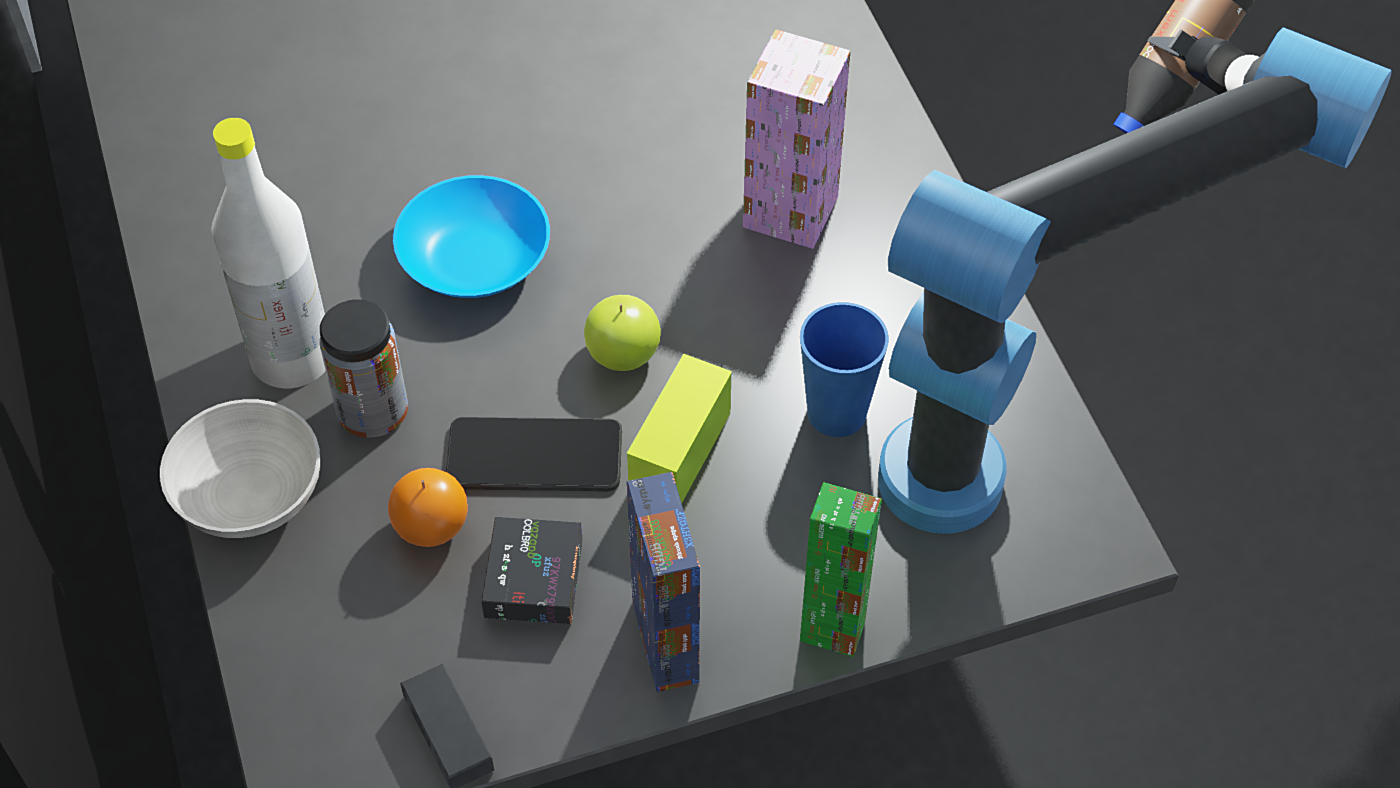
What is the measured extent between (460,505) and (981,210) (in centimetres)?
53.7

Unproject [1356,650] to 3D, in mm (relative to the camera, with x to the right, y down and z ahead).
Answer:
(800, 313, 2524)

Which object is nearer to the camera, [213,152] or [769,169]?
[769,169]

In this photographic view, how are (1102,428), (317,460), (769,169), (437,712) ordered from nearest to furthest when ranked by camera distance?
(437,712), (317,460), (769,169), (1102,428)

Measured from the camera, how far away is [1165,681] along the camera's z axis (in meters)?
2.499

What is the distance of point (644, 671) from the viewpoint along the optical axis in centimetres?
172.0

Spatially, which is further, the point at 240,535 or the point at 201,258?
the point at 201,258

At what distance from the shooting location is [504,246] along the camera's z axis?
198.0cm

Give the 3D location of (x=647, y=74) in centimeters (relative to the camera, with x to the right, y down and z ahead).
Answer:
(-5.4, -32.7, 211.8)

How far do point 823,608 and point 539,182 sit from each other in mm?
580

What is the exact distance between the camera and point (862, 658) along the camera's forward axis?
1727 mm

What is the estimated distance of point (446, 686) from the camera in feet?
5.521

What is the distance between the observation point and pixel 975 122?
3.030m

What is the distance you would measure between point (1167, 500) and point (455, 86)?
1.101m

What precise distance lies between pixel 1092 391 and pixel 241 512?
132.3 centimetres

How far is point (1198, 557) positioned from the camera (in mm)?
2600

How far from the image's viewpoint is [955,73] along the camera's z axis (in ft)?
10.129
